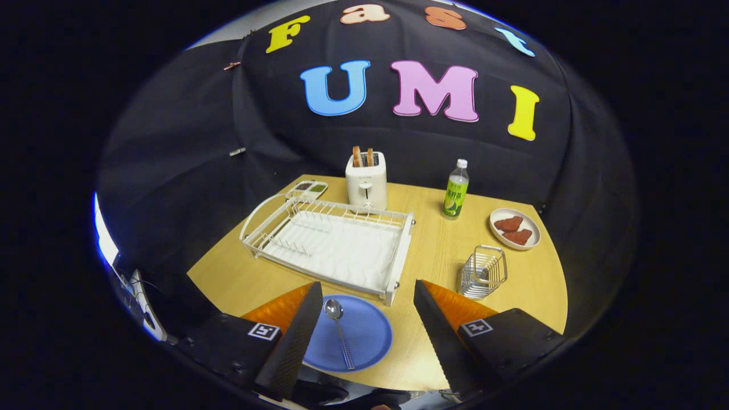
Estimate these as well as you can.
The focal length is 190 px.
1. How much farther away does the point at (279, 115) sit than the point at (511, 210)? I need it in inches. No need to be exact.
Around 7 inches.
2. Next, the distance between the point at (241, 165) and the point at (383, 314). I need it in inches. No need to be exact.
Around 38 inches.
3. farther from camera: the point at (277, 303) or the point at (332, 321)?
The point at (332, 321).
4. Need depth of the point at (264, 314) from the camera. I need it in inches. No need to be exact.
Around 3 inches.
5. Report the depth value at the point at (383, 314). I need it in inches. No need to be exact.
Around 12 inches.
6. What is the depth value of the point at (241, 165)? I need it in inches. No need to be exact.
Around 30 inches.
7. How much distance lies between the point at (332, 321) and the point at (264, 314), point to point? I need it in inches. No need to be exact.
Around 11 inches.
8. Tell me the distance between the point at (511, 210) and the point at (279, 115). I need it in inches. No need to be exact.
Around 44 inches.
